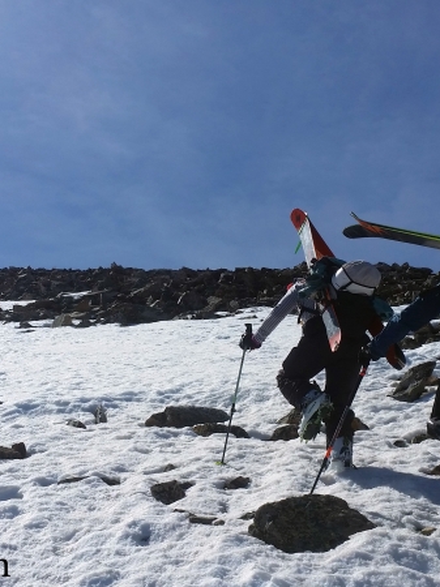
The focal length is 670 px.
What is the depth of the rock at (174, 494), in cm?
625.4
